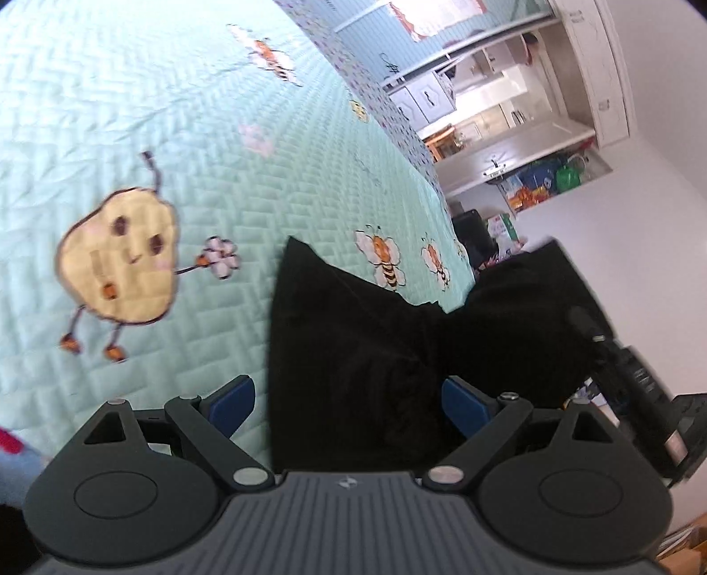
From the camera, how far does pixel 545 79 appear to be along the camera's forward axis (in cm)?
235.4

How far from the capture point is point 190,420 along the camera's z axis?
0.252 ft

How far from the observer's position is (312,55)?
2.113ft

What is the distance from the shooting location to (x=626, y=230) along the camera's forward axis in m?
1.761

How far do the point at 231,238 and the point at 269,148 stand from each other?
0.479 ft

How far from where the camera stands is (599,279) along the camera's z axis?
1746mm

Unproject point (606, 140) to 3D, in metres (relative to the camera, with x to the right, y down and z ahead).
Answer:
(2.334, -1.380, 2.158)

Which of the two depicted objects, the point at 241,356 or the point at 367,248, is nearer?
the point at 241,356

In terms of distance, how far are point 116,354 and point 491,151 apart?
128.83 inches

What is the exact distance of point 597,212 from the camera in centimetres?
200.0

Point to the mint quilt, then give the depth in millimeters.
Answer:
(183,130), 217 millimeters

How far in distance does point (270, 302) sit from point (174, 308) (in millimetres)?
83

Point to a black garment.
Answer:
(352,345)

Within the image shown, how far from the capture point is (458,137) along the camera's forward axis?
3217 millimetres

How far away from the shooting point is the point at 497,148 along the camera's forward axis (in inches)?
108.41

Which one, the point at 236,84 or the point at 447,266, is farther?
the point at 447,266

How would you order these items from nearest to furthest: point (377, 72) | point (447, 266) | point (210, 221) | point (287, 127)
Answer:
point (210, 221) → point (287, 127) → point (447, 266) → point (377, 72)

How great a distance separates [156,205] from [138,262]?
0.145ft

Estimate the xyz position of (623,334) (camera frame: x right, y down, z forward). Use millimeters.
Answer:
(1611, 260, 1470)
